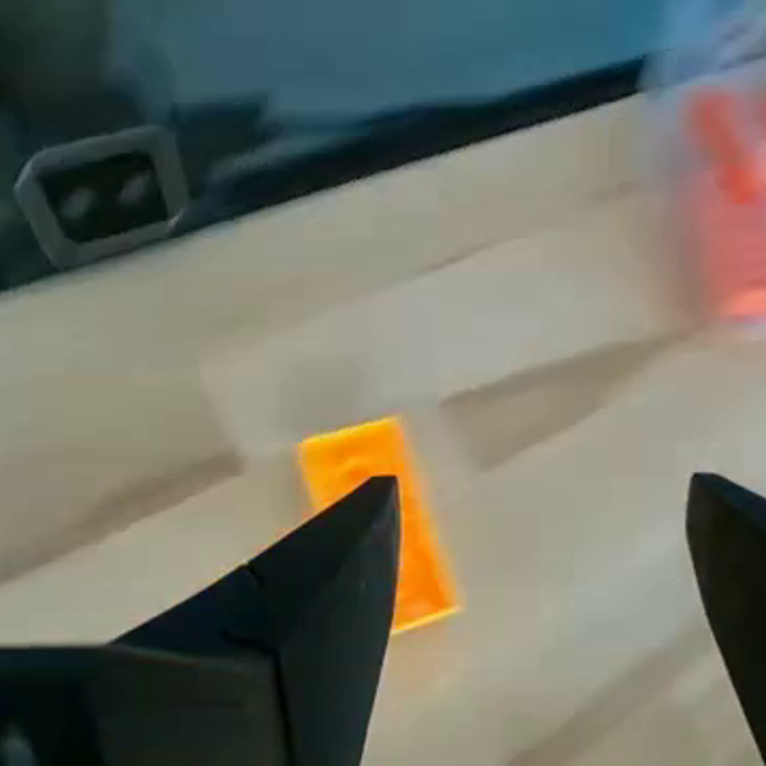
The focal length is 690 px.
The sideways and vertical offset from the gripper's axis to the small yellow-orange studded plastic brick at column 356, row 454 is 0.055 metres to the left and 0.050 metres down.
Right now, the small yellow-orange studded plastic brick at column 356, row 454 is 0.140 metres from the gripper tips.
